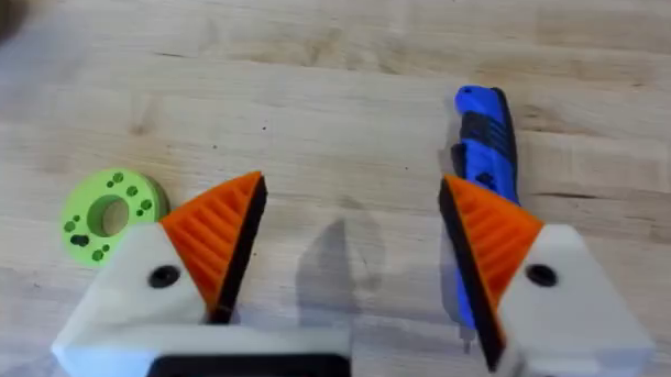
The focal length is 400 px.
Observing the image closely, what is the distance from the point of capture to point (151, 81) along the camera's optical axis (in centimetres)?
41.1

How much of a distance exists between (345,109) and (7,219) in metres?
0.33

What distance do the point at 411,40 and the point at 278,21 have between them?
5.49 inches

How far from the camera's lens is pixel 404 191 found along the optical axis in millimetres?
363

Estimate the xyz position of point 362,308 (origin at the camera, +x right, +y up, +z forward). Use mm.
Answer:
(23, -101, 341)

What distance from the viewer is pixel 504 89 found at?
381mm

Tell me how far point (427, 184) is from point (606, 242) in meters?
0.16

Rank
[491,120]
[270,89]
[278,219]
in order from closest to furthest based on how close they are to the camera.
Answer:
[491,120], [278,219], [270,89]

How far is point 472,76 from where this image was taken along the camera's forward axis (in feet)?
1.27

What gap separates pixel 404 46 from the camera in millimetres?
400

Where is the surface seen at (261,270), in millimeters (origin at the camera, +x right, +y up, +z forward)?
(-65, -72, 355)

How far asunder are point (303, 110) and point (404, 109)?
0.320ft

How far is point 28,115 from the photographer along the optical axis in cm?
41.1

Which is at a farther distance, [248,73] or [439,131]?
[248,73]

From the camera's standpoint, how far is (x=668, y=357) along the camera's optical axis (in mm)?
315

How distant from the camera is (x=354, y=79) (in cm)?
39.5

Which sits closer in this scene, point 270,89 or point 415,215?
point 415,215

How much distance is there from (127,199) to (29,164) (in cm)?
12.4

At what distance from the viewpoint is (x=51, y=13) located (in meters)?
0.44

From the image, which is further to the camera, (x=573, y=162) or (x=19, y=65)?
(x=19, y=65)

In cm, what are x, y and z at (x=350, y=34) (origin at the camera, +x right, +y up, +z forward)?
(1.5, 15.8, 40.8)

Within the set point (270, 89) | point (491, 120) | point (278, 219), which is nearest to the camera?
point (491, 120)

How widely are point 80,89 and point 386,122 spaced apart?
31.3 cm
